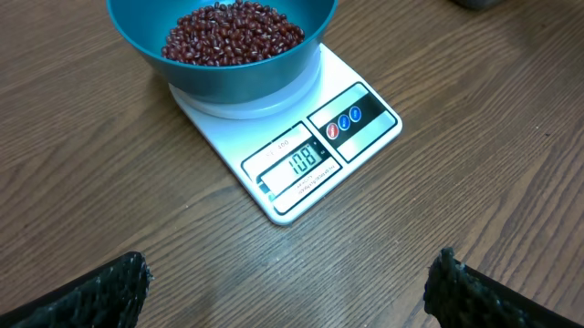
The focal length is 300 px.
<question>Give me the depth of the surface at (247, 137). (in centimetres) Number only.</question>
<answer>25.2</answer>
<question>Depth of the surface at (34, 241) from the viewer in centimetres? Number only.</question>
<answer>23.2</answer>
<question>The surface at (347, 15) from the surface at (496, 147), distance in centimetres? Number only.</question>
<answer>22.0</answer>
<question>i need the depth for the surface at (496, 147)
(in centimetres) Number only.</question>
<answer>28.3</answer>
